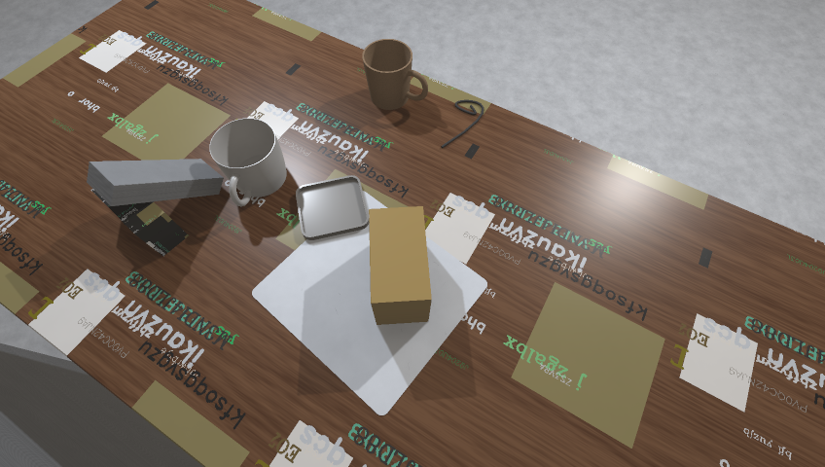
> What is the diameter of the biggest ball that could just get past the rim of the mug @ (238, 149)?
9.4 cm.
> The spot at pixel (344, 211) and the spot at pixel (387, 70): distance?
30.0 cm.
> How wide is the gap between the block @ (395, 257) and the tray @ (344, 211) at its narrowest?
2.8 cm.
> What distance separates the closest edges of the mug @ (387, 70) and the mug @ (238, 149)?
19.0 cm.
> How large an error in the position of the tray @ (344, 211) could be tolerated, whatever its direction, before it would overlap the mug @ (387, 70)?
16.3 cm.
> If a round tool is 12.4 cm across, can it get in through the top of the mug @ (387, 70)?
Nope.
